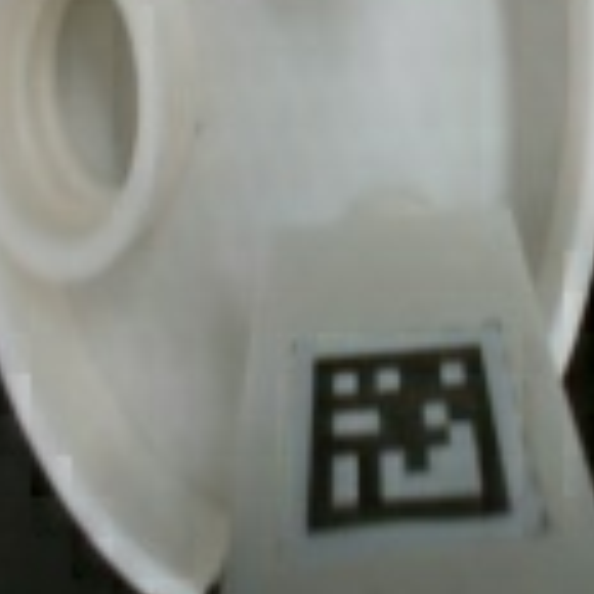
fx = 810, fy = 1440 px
Q1. Given 0.3 m, is the spot at pixel 69,463 nearer the camera than that?
A1. yes

Q2. Please report the distance between the lens and the spot at pixel 396,28.
A2. 0.137 m

Q3. closest to cam between the spot at pixel 58,581 and the spot at pixel 581,64?
A3. the spot at pixel 581,64

Q4. Work out how far the spot at pixel 555,7 is from the camera's viewpoint.
A4. 0.124 m

